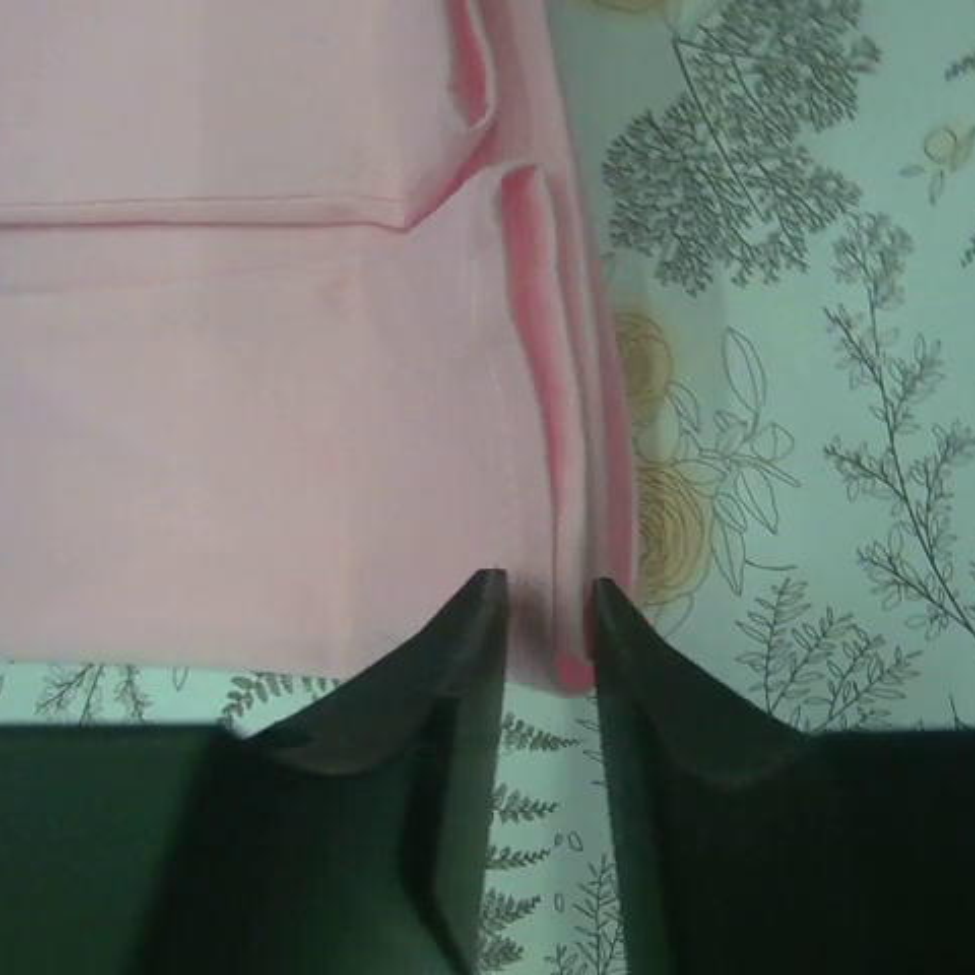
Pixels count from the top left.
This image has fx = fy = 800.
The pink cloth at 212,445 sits 112 mm from the gripper's fingertips.
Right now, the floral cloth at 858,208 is 119 mm from the gripper tips.
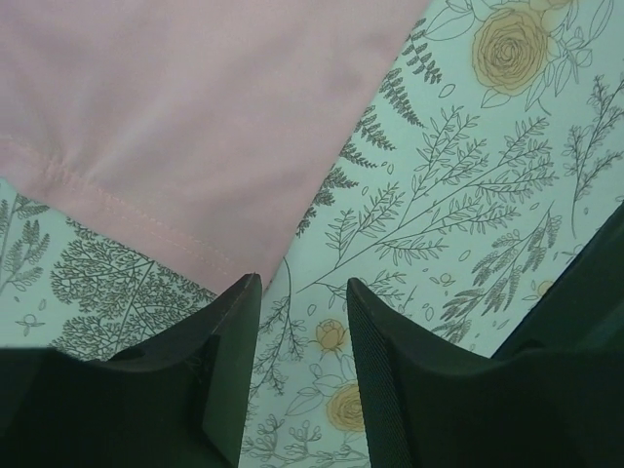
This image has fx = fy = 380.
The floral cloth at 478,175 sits 119 mm from the gripper's fingertips.
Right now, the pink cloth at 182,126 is 92 mm from the gripper tips.
